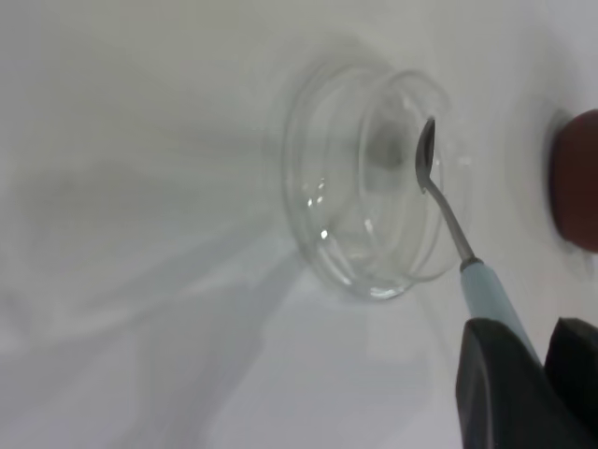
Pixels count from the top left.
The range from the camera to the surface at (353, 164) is 213 millimeters.
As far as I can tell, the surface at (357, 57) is 217 millimeters from the camera.
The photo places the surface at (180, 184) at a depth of 158 millimeters.
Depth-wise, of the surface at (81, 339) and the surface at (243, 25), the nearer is the surface at (81, 339).
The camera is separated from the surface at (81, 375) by 137 millimeters.
